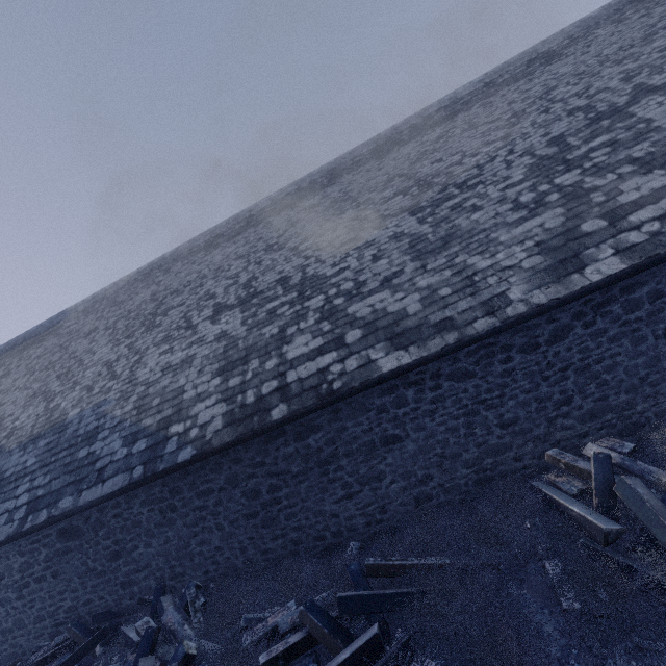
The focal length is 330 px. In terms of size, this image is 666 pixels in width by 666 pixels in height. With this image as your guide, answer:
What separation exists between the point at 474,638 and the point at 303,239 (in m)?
8.75

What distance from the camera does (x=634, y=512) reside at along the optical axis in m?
3.91

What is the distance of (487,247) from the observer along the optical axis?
249 inches

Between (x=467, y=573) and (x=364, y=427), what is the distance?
2453 millimetres

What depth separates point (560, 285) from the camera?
17.0 feet

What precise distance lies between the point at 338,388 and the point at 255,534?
339 centimetres

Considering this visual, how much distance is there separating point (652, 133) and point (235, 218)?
11.4m

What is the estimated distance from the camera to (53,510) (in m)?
6.86

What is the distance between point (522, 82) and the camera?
9.82 metres

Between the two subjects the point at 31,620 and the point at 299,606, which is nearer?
the point at 299,606

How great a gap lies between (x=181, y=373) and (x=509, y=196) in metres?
8.25

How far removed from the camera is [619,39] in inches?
352

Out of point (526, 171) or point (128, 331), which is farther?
point (128, 331)

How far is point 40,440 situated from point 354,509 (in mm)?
8401

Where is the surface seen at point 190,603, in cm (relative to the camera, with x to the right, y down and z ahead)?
(-256, 486, 599)

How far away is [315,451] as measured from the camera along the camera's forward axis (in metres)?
6.06

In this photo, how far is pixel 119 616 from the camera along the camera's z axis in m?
7.00

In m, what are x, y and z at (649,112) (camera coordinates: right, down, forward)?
(6.34, -4.40, 6.66)

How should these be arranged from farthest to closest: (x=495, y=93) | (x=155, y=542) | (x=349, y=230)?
(x=495, y=93), (x=349, y=230), (x=155, y=542)

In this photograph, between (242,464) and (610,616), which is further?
(242,464)

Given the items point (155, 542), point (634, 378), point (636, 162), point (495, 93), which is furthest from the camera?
point (495, 93)

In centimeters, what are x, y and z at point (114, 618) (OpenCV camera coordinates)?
(-457, 598, 698)

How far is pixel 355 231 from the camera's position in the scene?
8.67 meters
